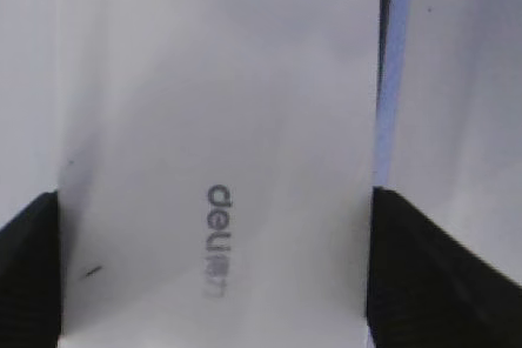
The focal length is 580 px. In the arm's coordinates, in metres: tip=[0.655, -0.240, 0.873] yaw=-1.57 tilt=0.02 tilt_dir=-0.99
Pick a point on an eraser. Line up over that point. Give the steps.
Eraser: pixel (218, 140)
Where the gripper would land: (214, 227)
Gap right in the image ~ 0.000 m
Gap up in the image ~ 0.023 m
Image right, in the arm's axes = (cos(yaw), sin(yaw)) = (cos(-1.57), sin(-1.57)) = (0.001, -1.000)
Image up, in the arm's axes = (-sin(yaw), cos(yaw)) = (1.000, 0.001)
Move = gap right * image right + gap up * image up = 0.000 * (0.001, -1.000) + 0.023 * (1.000, 0.001) = (0.023, 0.000) m
Target = tip + move = (0.655, -0.240) + (0.023, 0.000) = (0.678, -0.240) m
Distance to move = sqrt(0.023**2 + 0.000**2) = 0.023 m
Lined up to begin with (within 0.02 m)? 0.023 >= 0.02, so no
